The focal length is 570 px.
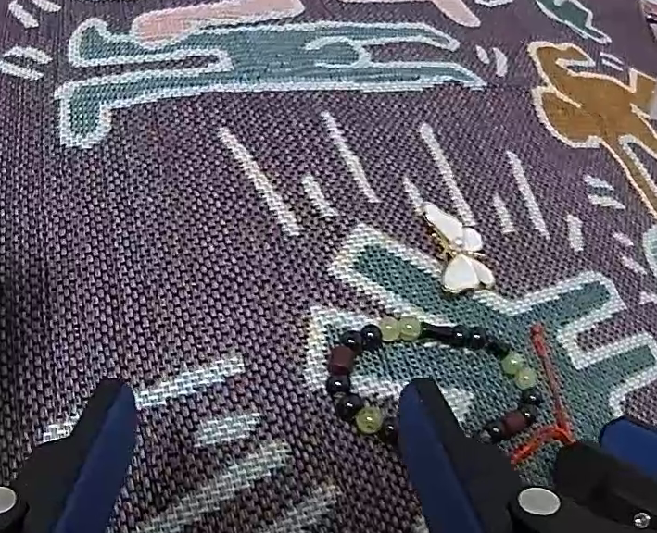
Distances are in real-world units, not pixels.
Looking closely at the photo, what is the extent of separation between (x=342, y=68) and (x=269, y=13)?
60mm

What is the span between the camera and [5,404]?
0.145 m

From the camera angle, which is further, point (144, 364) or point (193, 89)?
point (193, 89)

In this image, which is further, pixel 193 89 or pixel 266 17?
pixel 266 17

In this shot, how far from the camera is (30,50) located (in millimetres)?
235

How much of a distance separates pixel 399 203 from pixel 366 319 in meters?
0.060

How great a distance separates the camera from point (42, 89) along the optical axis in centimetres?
22.0

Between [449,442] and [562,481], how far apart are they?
0.093 meters

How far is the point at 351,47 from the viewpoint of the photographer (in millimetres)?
294

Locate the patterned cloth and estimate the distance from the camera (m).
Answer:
(167, 246), 0.192 m

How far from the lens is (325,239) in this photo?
0.211 meters

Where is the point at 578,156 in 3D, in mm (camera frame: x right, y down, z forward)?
(140, -59, 292)

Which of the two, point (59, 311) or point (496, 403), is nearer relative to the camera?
point (59, 311)

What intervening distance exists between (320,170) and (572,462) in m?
0.147

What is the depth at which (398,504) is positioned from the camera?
6.30 inches

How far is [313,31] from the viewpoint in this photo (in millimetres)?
295

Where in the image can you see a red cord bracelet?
(559, 430)

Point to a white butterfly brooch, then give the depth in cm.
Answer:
[463, 251], 21.8 cm

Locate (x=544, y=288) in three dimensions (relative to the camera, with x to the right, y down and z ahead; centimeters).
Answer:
(9.0, 1.0, 22.6)

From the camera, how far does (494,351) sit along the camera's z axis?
0.200 m
